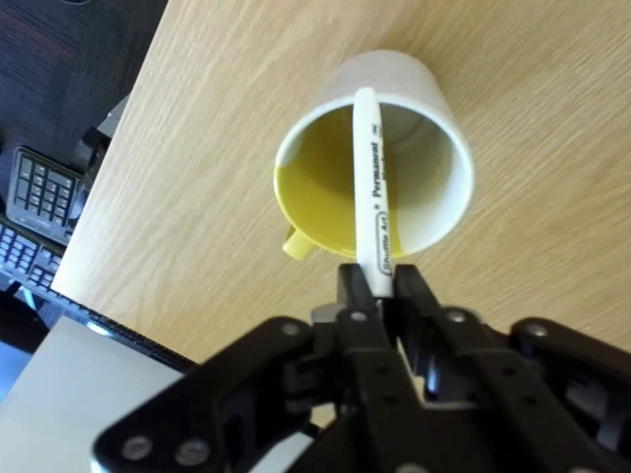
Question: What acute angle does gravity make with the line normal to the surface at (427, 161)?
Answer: 83°.

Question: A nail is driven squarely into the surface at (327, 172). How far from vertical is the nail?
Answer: 81°.

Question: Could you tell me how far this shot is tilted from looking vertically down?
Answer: 42°.

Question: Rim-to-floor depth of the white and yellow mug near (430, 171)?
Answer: 11.2 cm.

